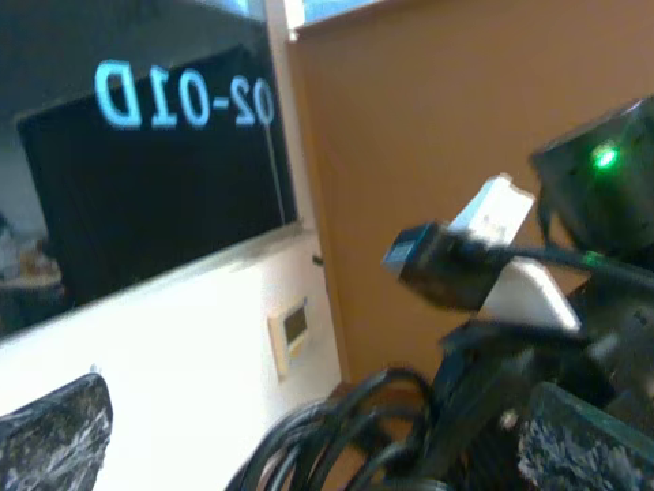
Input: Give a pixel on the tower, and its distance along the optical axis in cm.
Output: Not in frame
Input: Point to the green light.
Output: 627,162
